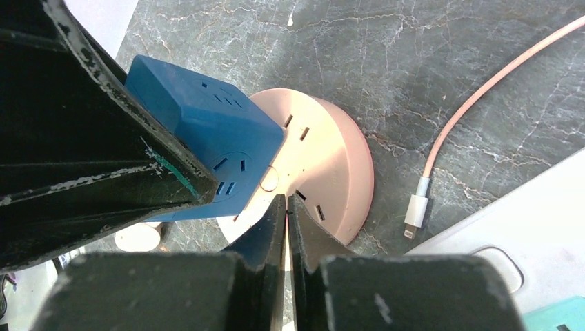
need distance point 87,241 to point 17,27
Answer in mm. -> Roughly 65mm.
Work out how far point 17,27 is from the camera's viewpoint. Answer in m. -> Roughly 0.060m.
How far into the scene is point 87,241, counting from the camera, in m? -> Roughly 0.097m.
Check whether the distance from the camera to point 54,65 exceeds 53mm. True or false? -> True
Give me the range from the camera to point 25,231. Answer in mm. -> It's roughly 84mm from the lens.
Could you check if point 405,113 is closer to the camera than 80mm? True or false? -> False
